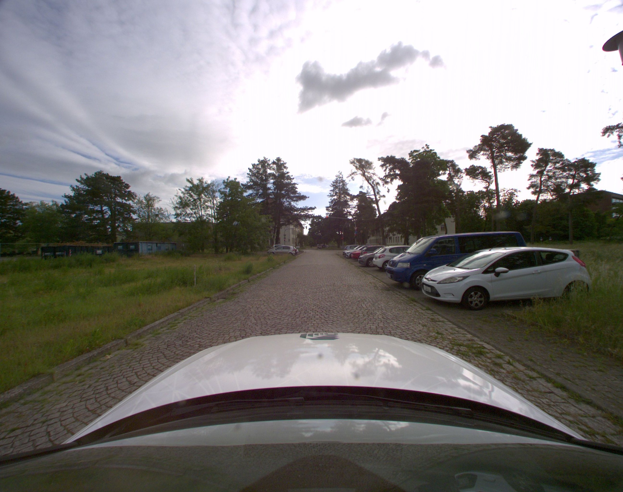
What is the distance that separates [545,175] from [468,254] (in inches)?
2586

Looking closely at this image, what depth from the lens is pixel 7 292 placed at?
23.0ft

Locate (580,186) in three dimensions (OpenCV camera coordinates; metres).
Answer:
(49.56, -10.74, 43.74)

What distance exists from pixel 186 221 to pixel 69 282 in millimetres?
21657

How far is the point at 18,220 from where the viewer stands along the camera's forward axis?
57399 mm

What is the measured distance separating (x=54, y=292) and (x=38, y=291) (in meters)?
0.61

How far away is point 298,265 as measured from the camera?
57.0ft

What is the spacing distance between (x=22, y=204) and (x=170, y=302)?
298 ft

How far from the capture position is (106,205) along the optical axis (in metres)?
51.3

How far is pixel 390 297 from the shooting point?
7025 mm

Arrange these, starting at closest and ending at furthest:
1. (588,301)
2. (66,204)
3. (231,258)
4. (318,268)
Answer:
(588,301)
(318,268)
(231,258)
(66,204)

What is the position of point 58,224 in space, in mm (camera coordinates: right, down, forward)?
(-59578, -4618, 53998)

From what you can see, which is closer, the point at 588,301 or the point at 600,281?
the point at 588,301

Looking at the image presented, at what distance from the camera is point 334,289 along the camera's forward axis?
793cm

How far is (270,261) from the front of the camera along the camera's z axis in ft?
58.9

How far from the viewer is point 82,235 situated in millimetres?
49963

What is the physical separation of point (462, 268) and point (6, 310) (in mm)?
10981

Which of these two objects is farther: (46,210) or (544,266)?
(46,210)

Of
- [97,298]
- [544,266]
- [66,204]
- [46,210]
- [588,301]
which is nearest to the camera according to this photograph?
[588,301]

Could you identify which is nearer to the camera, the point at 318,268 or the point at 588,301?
the point at 588,301

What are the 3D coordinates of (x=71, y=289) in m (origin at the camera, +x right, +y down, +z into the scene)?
(-7.57, 1.37, 7.22)

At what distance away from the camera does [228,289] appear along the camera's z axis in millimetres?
8315

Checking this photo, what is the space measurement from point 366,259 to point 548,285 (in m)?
11.0
